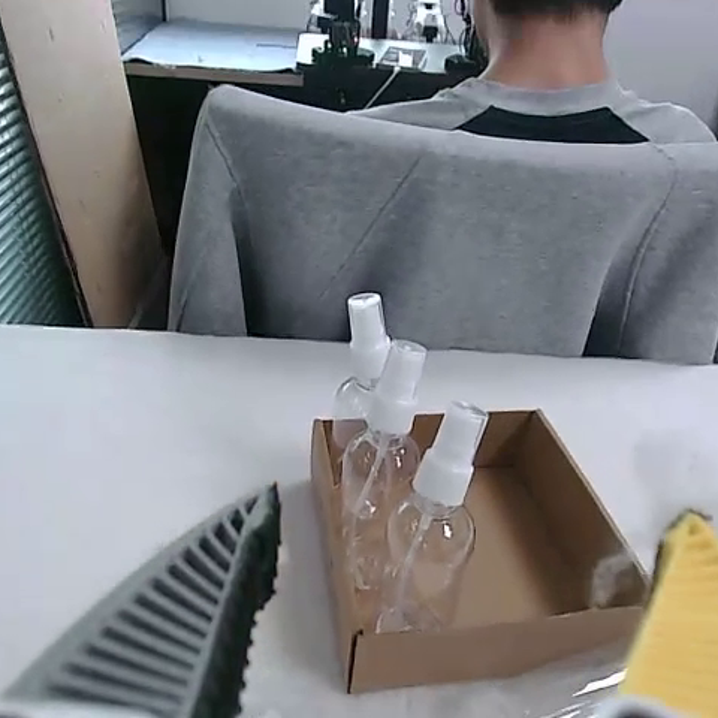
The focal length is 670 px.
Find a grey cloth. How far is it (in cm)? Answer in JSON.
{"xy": [498, 246], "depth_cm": 53.4}
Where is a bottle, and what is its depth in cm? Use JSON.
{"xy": [431, 531], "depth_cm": 31.3}
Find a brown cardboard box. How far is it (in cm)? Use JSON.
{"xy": [545, 530], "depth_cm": 42.3}
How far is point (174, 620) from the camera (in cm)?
8.8
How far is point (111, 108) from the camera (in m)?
1.370
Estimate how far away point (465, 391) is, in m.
0.546
